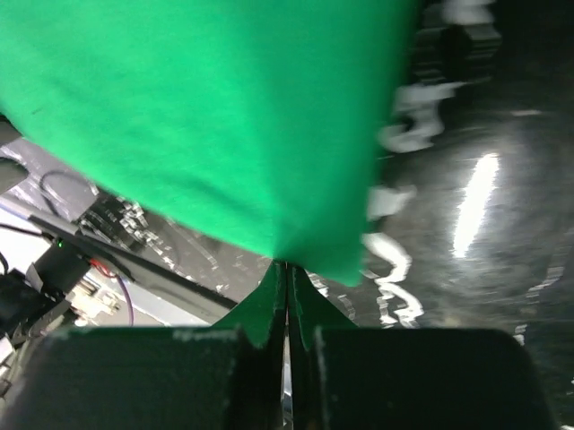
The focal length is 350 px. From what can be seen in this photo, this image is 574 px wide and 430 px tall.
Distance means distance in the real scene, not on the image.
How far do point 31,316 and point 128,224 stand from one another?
266 mm

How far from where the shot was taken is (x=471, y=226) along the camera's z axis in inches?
4.04

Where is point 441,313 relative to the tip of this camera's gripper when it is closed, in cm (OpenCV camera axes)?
(6.8, 2.3, 0.4)

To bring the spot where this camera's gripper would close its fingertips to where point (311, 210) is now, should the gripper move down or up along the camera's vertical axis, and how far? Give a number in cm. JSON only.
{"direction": "up", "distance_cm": 2.2}

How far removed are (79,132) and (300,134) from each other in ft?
0.344

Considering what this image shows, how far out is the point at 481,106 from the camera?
0.073m

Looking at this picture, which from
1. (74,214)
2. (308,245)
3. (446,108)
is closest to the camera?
(446,108)

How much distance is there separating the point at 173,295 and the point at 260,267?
280mm

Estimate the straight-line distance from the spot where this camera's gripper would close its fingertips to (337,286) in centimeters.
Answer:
4.7

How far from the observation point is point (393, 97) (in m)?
0.081

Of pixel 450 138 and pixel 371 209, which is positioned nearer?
pixel 450 138

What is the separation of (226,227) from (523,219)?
0.104 meters

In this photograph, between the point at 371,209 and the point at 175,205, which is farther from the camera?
the point at 175,205

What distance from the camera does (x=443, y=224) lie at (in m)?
0.108

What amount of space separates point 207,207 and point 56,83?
0.070 m

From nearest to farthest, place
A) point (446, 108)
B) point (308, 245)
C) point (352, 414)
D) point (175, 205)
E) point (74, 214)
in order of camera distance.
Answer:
point (352, 414)
point (446, 108)
point (308, 245)
point (175, 205)
point (74, 214)

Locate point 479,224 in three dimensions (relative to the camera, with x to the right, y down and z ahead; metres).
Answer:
(0.054, 0.002, 0.100)

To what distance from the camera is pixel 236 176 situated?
0.120m

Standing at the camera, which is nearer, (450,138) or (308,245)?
(450,138)

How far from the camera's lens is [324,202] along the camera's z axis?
11.3 centimetres

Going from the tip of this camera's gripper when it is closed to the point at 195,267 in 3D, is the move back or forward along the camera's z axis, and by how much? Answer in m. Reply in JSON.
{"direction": "forward", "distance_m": 0.151}

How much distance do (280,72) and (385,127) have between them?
3.0 centimetres

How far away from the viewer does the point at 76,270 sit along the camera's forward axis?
0.494m

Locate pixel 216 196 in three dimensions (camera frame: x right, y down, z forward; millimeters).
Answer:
(-28, -8, 134)

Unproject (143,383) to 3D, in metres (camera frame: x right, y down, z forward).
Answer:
(-0.013, 0.015, 0.031)

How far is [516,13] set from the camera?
59mm

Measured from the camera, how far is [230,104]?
96mm
